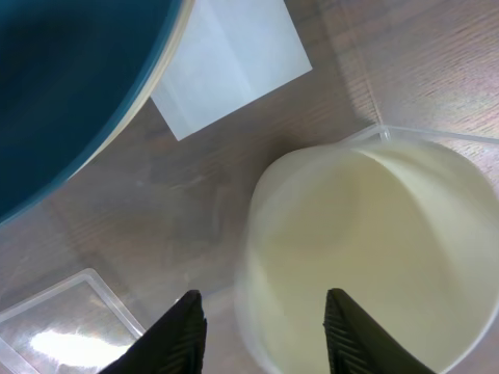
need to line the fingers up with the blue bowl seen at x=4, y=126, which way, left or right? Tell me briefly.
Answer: Compared with the jaws, the blue bowl seen at x=4, y=126 is off to the left.
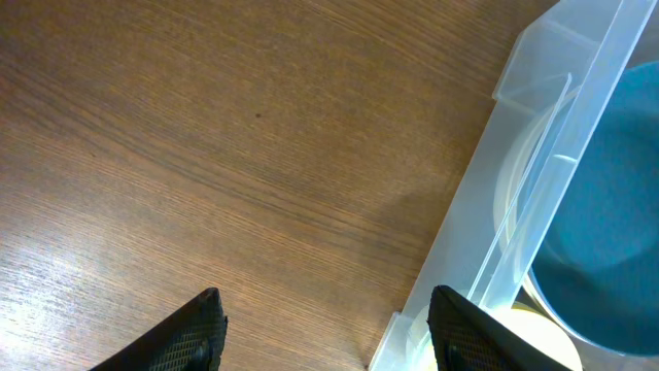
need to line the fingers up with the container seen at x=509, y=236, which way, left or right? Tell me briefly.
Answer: Compared with the jaws, the container seen at x=509, y=236 is off to the right.
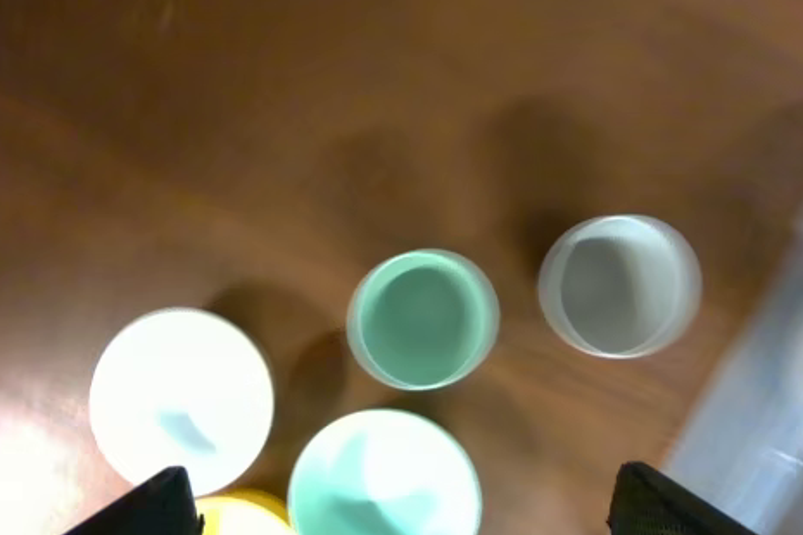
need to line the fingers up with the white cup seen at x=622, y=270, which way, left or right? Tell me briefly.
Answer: Compared with the jaws, the white cup seen at x=622, y=270 is off to the right.
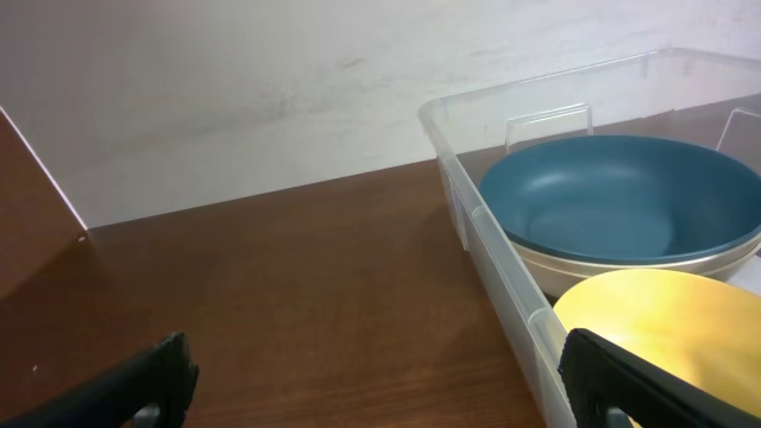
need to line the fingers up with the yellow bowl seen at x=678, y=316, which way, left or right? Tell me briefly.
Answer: Compared with the jaws, the yellow bowl seen at x=678, y=316 is off to the right.
